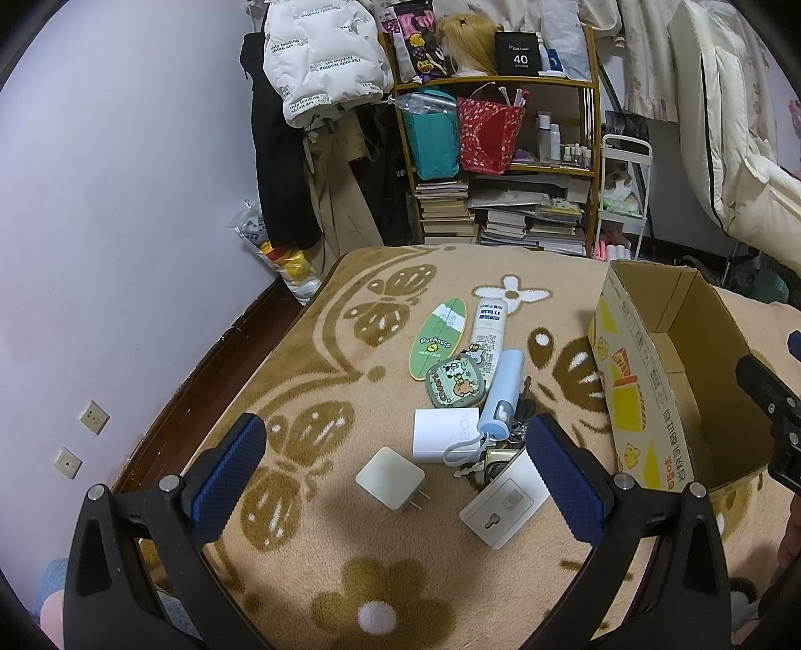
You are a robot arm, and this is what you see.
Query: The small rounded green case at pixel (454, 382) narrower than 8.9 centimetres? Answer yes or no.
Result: Yes.
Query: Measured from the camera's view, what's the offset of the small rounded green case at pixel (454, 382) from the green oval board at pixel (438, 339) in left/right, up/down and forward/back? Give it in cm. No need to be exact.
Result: 1 centimetre right, 4 centimetres down, 8 centimetres back.
